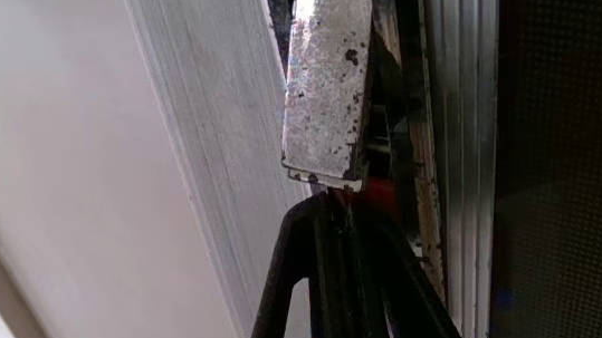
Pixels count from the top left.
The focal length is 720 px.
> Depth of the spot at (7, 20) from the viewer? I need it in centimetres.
Depth: 53.4 cm.
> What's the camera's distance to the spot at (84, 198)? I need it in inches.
Depth: 25.4 in.
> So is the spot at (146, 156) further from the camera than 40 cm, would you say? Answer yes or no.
Yes
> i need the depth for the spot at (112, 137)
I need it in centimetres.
Around 55.6 cm.
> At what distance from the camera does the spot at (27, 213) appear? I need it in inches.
Estimated at 29.1 in.
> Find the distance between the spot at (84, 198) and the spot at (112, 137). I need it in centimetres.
It's about 11.4 cm.
